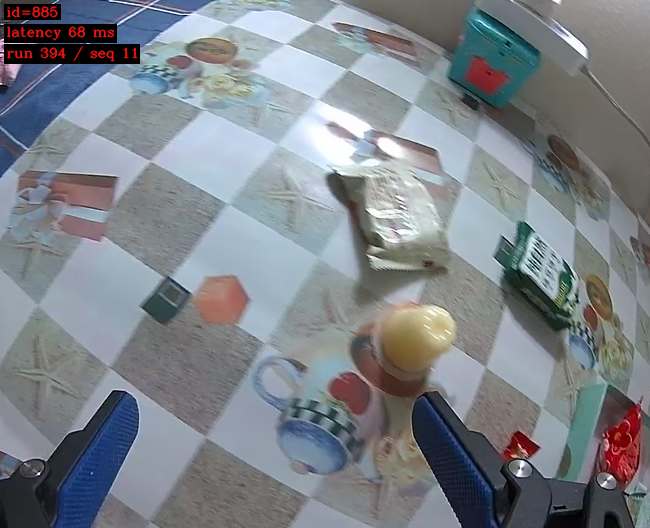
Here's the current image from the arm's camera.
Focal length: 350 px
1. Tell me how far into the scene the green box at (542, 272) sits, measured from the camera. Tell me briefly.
Approximately 224 mm.
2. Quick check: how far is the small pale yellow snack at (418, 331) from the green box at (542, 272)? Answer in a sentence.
The distance is about 126 mm.
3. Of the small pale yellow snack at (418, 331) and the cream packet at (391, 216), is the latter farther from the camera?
yep
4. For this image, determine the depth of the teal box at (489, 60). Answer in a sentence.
The camera is 279 mm from the teal box at (489, 60).
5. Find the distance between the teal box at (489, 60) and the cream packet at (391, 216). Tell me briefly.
Best guess: 223 mm.
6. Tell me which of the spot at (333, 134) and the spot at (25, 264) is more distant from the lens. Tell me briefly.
The spot at (333, 134).
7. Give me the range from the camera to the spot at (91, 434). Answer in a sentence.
It's about 71 mm away.
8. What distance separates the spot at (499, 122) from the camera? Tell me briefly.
Approximately 320 mm.
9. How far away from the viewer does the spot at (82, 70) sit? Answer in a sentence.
I'd estimate 240 mm.
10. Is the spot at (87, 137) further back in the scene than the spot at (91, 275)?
yep
